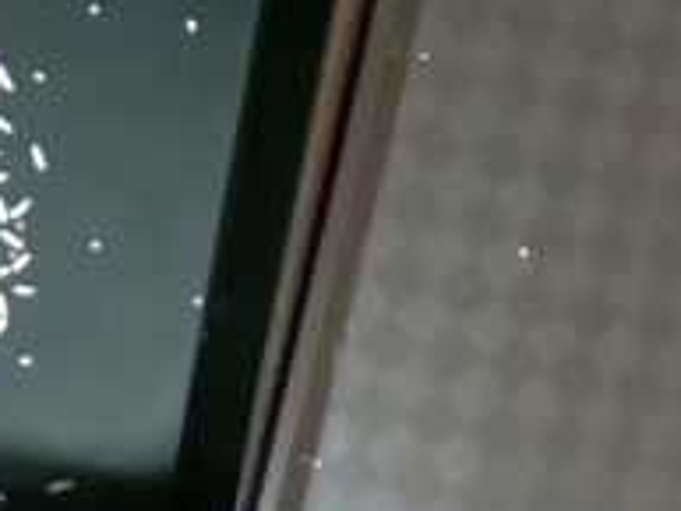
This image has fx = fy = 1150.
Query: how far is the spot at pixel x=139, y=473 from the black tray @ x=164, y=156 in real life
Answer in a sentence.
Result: I get 81 millimetres.
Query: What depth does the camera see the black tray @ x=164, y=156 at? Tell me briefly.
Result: Roughly 277 millimetres.
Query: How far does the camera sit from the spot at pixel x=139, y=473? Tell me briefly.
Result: 294 millimetres from the camera.
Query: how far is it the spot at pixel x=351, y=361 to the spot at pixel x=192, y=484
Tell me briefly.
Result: roughly 51 millimetres
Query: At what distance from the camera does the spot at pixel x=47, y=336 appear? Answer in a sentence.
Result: I'd estimate 281 millimetres.
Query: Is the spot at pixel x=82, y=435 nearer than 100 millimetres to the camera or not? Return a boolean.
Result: false
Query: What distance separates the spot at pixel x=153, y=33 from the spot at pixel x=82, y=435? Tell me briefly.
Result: Roughly 101 millimetres.
